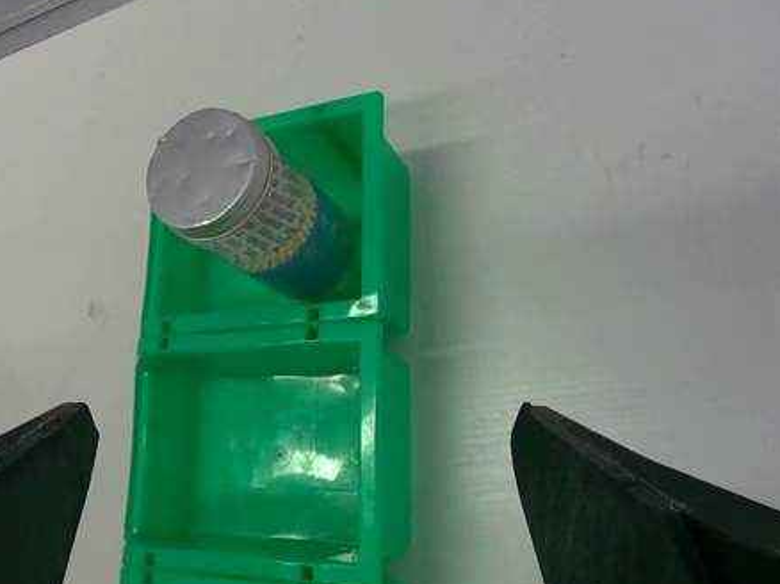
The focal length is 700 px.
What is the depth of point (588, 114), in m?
0.386
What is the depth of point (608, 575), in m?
0.101
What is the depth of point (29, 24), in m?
0.631
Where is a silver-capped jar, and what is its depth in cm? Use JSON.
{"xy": [223, 189], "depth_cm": 29.3}
